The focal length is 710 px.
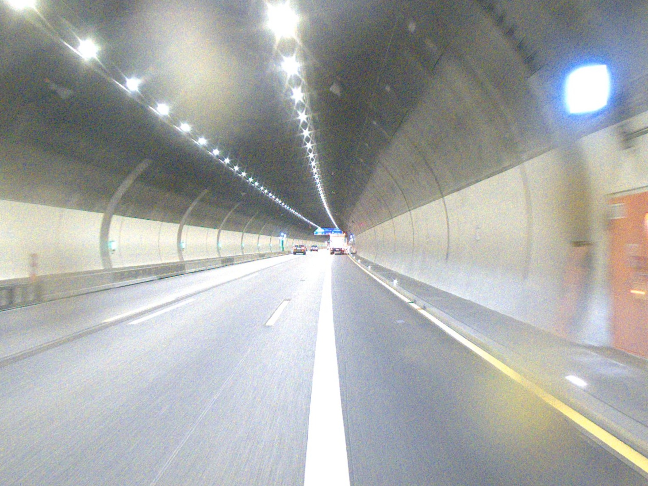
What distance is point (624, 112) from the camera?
917 cm

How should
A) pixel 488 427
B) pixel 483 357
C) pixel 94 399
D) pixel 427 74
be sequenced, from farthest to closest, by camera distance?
pixel 427 74 > pixel 483 357 > pixel 94 399 > pixel 488 427

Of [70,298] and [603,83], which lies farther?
[70,298]

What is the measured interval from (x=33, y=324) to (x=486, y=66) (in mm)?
9784

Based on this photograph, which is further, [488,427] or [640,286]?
[640,286]

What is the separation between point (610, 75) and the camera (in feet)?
29.1

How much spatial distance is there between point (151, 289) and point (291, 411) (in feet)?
61.6

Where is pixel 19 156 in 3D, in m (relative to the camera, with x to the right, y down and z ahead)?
(-11.42, -3.10, 27.13)

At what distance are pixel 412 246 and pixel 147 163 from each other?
1645cm

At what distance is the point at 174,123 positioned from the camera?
36.7m

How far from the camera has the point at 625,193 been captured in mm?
9669

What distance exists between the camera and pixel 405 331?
12847 mm

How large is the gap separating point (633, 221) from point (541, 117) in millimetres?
3359

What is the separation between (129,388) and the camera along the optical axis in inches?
306

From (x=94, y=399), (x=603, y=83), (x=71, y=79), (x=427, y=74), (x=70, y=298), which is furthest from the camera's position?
(x=71, y=79)

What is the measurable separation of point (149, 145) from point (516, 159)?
27.5 metres

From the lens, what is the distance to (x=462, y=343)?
11.4m

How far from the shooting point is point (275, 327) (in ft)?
43.9

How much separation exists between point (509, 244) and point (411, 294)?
5917mm

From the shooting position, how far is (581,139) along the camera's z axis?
10822 mm

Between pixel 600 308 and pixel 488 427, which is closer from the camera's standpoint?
pixel 488 427

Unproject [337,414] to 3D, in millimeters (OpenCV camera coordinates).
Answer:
(127, 1512, 6615)

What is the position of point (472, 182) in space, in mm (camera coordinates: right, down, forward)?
(4006, -1554, 19182)
